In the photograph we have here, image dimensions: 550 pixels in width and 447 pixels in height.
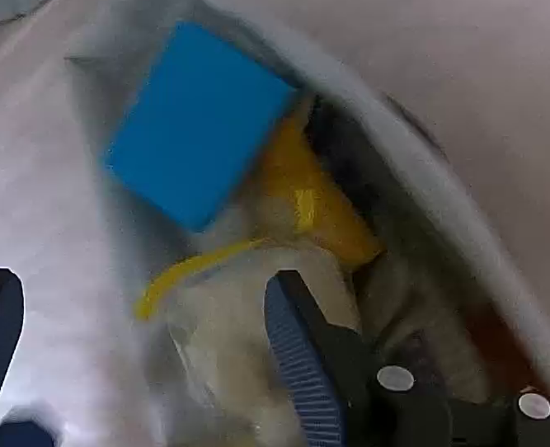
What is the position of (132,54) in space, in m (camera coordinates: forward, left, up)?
(0.291, 0.087, 0.105)

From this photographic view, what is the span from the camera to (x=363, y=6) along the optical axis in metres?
0.30

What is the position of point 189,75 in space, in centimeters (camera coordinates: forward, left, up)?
(20.2, 3.5, 6.2)

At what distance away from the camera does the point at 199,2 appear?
25.5 centimetres

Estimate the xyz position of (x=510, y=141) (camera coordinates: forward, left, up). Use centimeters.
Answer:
(23.1, -12.1, 3.6)

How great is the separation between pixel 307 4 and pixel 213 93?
0.551 ft

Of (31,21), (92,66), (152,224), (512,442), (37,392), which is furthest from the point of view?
(31,21)

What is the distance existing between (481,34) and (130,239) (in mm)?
218

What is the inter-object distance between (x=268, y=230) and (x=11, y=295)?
127 millimetres

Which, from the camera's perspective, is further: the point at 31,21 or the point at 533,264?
the point at 31,21

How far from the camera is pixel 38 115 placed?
51.5 centimetres

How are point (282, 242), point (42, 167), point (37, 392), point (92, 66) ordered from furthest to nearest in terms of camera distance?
point (42, 167) > point (37, 392) > point (92, 66) > point (282, 242)

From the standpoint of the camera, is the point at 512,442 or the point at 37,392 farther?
the point at 37,392

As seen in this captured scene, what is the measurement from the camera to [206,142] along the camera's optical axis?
0.21m

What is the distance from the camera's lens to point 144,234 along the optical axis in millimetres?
238

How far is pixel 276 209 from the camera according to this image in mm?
211

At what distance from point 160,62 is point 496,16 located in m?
0.19

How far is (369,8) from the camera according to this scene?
29.8 centimetres

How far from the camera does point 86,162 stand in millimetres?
432

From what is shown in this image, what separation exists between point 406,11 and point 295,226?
16.6 centimetres

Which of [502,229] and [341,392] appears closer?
[341,392]

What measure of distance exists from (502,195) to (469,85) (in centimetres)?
6.3

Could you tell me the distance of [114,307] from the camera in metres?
0.36
